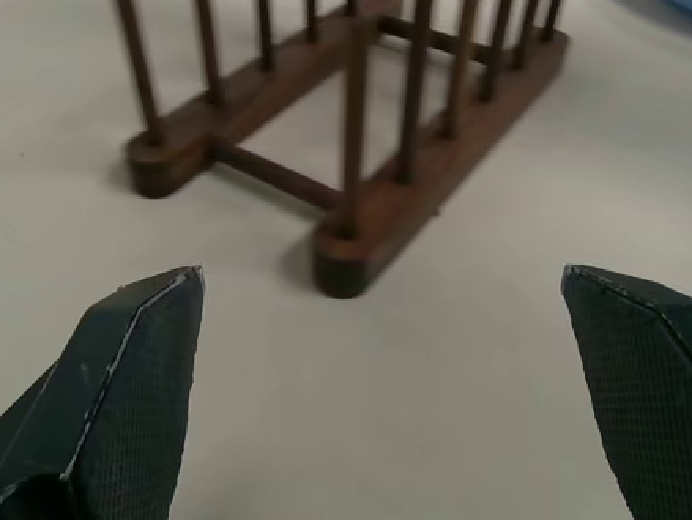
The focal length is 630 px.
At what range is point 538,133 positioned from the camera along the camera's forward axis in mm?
294

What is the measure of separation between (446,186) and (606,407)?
0.543ft

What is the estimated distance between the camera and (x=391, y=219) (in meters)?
0.22

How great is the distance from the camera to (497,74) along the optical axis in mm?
273

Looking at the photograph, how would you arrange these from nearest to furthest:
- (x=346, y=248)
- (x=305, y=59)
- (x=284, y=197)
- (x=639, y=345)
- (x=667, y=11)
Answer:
(x=639, y=345)
(x=346, y=248)
(x=284, y=197)
(x=305, y=59)
(x=667, y=11)

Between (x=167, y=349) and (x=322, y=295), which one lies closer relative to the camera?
(x=167, y=349)

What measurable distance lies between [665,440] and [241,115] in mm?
231

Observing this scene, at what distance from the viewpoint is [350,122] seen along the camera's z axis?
7.11 inches

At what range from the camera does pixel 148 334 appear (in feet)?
0.26

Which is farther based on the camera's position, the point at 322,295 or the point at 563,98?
the point at 563,98

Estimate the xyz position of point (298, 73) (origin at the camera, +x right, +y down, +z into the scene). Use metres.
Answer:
(-0.023, -0.091, 0.300)

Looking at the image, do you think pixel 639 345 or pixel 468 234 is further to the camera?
pixel 468 234

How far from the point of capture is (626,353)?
0.09m

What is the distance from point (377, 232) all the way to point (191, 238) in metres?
0.07

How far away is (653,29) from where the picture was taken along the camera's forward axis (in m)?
0.37

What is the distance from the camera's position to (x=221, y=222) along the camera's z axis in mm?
243

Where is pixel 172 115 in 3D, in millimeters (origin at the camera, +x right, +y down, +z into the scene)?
(-74, -62, 264)

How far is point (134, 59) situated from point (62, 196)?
0.07 metres

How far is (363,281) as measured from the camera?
0.703ft

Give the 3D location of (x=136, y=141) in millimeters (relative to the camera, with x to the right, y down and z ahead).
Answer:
(-85, -48, 249)

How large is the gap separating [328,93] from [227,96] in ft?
0.19

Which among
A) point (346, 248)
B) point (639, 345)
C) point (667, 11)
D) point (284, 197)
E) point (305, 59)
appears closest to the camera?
point (639, 345)

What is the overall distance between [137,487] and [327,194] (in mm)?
174
